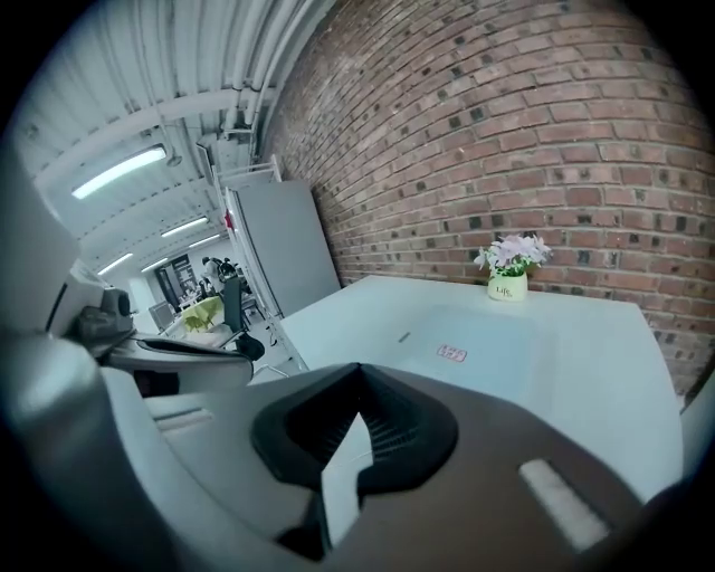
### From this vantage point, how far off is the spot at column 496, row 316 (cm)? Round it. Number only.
30

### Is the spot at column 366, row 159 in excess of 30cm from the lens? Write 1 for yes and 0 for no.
1

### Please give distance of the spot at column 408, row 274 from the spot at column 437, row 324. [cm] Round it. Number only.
50

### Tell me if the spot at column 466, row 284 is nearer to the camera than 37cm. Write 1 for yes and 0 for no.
0

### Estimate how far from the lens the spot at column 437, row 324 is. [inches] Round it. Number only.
14

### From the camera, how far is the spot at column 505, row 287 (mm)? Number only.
395

